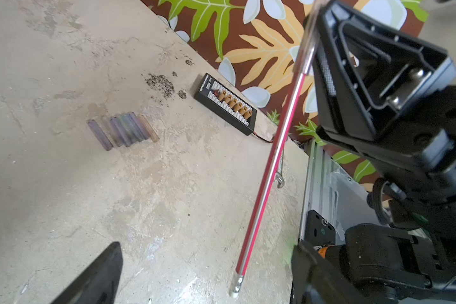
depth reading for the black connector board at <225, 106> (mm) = 441
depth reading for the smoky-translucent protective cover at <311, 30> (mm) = 134
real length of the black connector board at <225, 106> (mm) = 142
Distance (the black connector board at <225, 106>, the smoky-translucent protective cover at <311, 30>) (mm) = 309
